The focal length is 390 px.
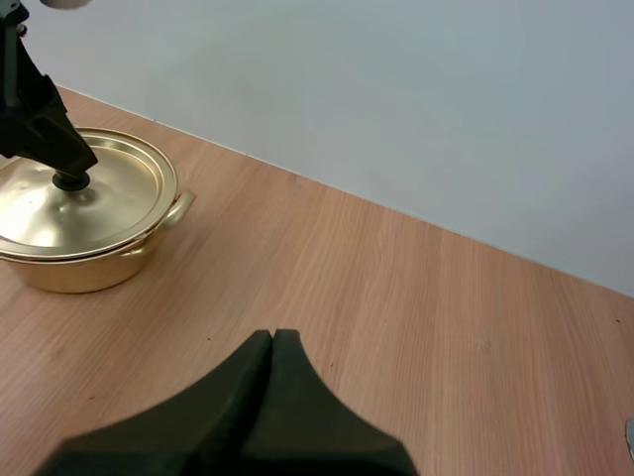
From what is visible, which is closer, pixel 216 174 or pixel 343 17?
pixel 343 17

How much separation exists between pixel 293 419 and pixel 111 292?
1.116 feet

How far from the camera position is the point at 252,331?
1.159 feet

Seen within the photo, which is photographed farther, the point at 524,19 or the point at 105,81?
the point at 105,81

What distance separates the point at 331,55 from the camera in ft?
1.342

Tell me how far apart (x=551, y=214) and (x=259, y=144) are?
380 mm

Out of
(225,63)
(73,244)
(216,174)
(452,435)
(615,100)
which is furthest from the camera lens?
(216,174)

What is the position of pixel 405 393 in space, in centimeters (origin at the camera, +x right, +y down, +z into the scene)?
(7.8, 13.7, 34.6)

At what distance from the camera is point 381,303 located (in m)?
0.409

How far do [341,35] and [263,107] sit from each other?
13.2 centimetres

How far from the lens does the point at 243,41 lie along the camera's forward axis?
1.394ft

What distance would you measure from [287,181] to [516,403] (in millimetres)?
361

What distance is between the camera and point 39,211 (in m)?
0.301

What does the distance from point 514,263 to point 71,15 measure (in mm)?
636

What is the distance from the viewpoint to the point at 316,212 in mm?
484

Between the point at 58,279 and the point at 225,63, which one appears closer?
the point at 58,279

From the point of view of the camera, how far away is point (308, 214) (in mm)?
477

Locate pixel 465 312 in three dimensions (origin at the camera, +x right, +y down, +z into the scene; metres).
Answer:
(0.163, 0.079, 0.427)

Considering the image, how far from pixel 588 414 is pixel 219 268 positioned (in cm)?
39.5

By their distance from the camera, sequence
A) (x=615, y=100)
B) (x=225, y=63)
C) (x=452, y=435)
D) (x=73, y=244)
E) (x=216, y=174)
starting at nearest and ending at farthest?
(x=73, y=244) → (x=452, y=435) → (x=615, y=100) → (x=225, y=63) → (x=216, y=174)

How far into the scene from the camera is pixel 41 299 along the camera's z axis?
12.89 inches

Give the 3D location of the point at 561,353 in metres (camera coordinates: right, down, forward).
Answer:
(0.267, 0.123, 0.420)

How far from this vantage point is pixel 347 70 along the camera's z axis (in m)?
0.416
